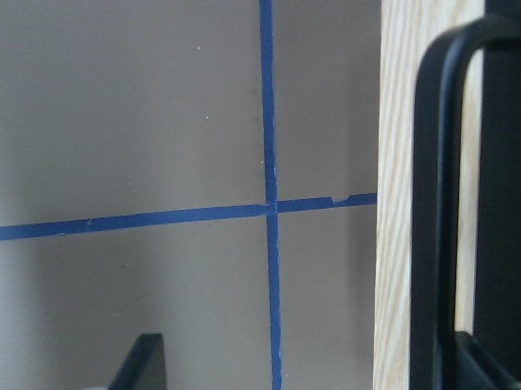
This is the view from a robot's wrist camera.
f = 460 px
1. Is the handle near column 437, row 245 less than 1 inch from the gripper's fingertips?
No
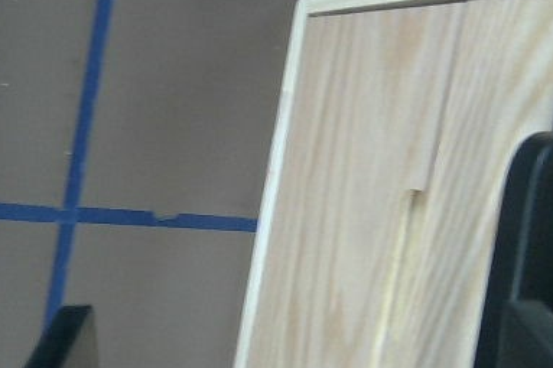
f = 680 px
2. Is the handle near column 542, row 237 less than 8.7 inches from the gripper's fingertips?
Yes
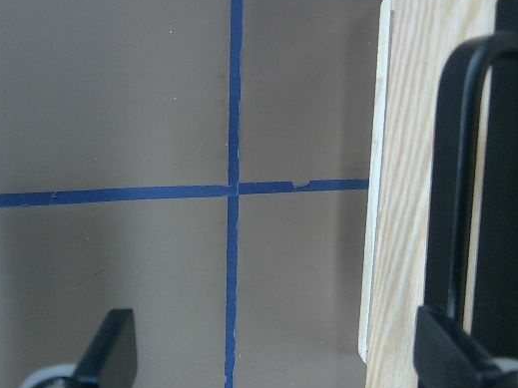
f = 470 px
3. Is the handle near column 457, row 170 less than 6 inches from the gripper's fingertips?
Yes
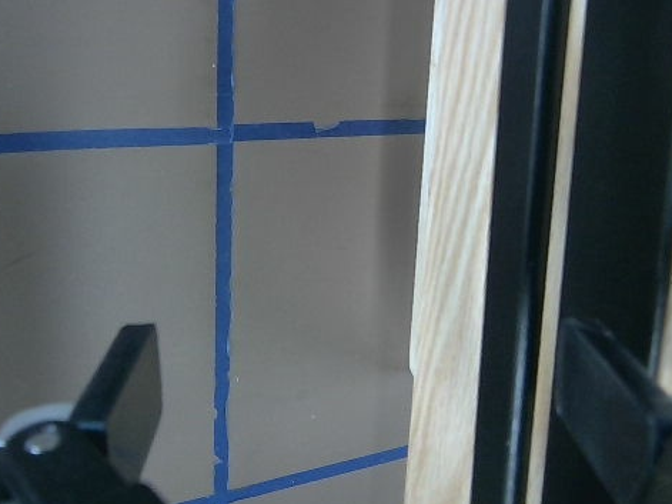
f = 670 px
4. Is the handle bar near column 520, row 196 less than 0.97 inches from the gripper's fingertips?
No
